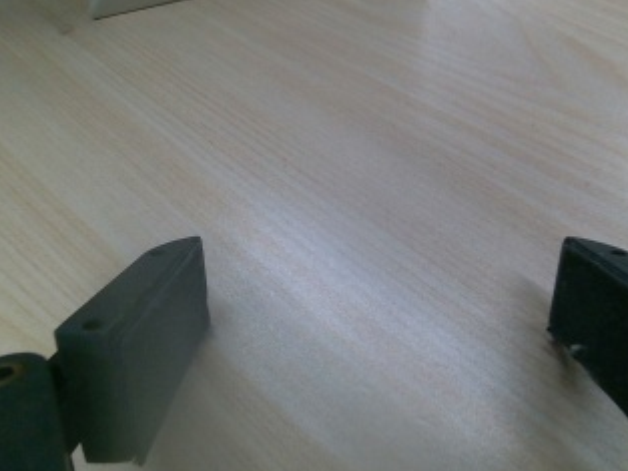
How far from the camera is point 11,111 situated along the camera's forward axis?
0.14m

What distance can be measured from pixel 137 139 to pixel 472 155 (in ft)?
0.33

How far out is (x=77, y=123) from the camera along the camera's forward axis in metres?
0.14

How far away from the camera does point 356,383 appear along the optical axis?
97mm

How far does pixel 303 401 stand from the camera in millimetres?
96

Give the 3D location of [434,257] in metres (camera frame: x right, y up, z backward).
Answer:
(0.031, -0.006, -0.111)

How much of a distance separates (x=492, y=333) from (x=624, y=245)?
46 millimetres

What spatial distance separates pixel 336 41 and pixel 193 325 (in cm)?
11.3

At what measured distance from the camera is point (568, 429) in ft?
0.29

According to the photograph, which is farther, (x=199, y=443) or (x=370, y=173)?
(x=370, y=173)

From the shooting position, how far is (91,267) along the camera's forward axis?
0.378ft

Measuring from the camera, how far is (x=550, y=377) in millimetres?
95

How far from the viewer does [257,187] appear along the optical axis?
12.4 cm

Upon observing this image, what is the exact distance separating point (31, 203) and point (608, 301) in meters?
0.14

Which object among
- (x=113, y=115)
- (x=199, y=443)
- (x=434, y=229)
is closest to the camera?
(x=199, y=443)

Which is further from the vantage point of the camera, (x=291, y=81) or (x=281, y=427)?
(x=291, y=81)

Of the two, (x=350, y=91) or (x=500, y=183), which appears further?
(x=350, y=91)

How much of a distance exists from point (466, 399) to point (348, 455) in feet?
0.09

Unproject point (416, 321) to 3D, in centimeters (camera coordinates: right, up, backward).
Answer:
(2.5, -2.1, -10.3)

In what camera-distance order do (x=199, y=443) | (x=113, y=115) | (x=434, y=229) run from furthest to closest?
(x=113, y=115)
(x=434, y=229)
(x=199, y=443)

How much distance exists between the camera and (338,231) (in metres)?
0.12

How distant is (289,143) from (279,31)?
53mm

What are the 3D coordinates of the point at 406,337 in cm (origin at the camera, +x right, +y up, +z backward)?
(2.2, -2.4, -10.2)
